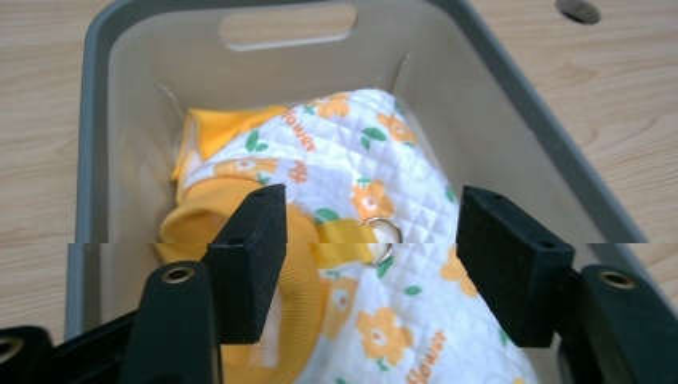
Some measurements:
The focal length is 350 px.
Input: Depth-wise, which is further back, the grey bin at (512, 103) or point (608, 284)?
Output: grey bin at (512, 103)
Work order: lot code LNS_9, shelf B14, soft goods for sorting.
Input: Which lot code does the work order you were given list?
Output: LNS_9
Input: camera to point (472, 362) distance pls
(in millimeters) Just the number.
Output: 162
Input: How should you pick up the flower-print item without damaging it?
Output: Pinch a fold of the fabric gently and lift it slowly so it doesn't snag or stretch.
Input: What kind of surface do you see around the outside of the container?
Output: A light wood-grain surface
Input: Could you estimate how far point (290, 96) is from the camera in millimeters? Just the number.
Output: 240
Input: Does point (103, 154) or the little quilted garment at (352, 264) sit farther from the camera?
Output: little quilted garment at (352, 264)
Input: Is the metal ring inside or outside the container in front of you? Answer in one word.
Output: Inside
